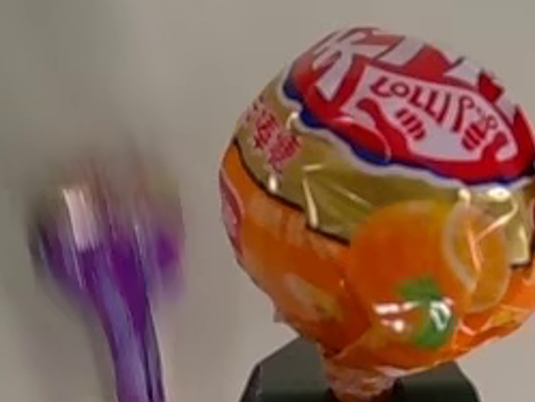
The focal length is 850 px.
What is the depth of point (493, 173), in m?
0.070
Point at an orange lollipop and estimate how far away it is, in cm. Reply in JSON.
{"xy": [385, 207], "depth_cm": 6.7}
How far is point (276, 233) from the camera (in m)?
0.070
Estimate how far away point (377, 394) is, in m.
0.078
